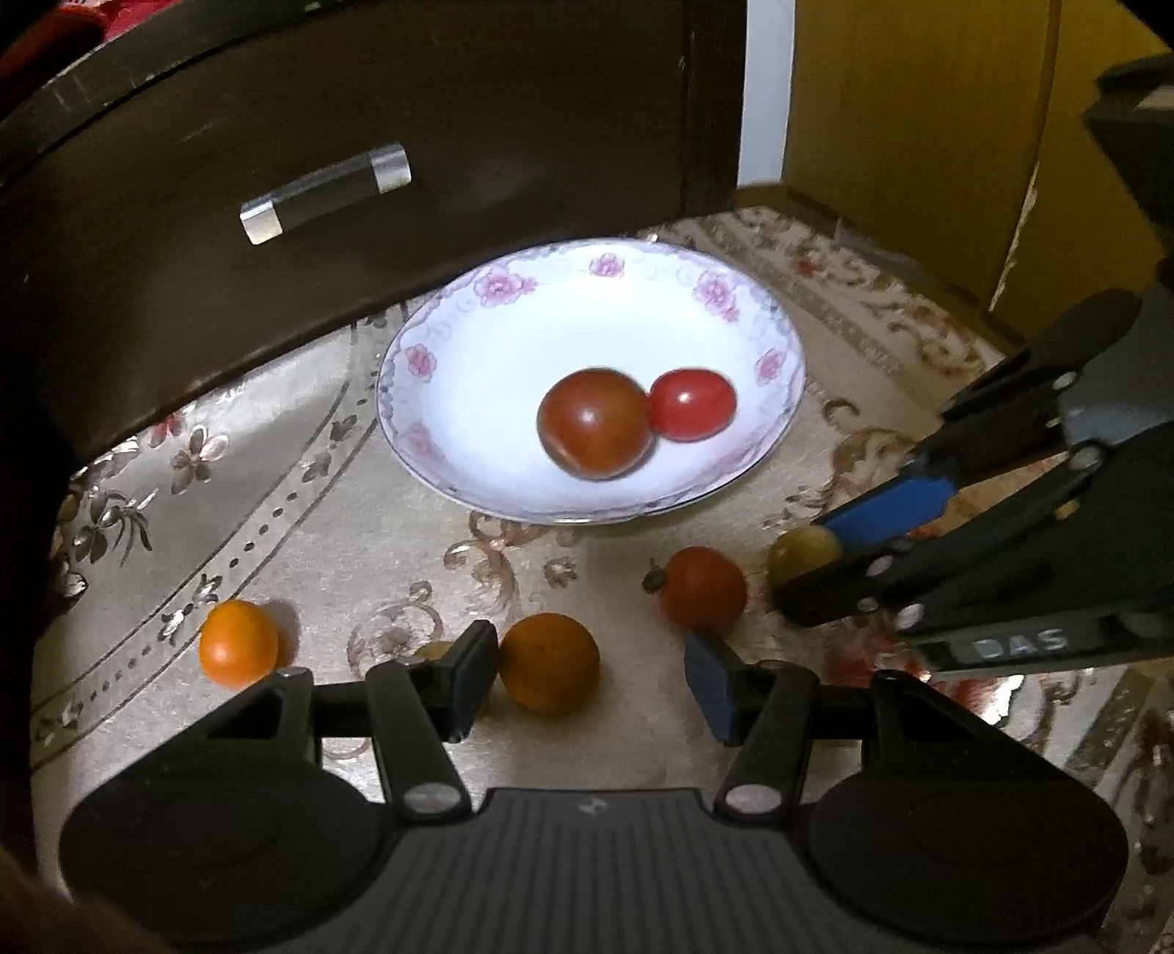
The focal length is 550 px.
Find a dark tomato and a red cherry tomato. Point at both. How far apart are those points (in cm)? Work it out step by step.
Dark tomato: pixel (593, 419), depth: about 18.6 cm
Red cherry tomato: pixel (690, 402), depth: about 20.2 cm
Gap across the image: about 3.8 cm
Depth gap = 20.2 - 18.6 = 1.6 cm
Total distance = sqrt(gap across the image^2 + depth gap^2) = sqrt(3.8^2 + 1.6^2) = 4.1 cm
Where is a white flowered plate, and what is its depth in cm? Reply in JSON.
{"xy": [467, 376], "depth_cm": 24.9}
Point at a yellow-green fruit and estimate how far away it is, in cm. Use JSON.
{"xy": [800, 551], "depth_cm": 17.1}
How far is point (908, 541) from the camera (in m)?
0.13
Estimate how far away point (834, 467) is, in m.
0.21
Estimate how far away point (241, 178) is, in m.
0.20
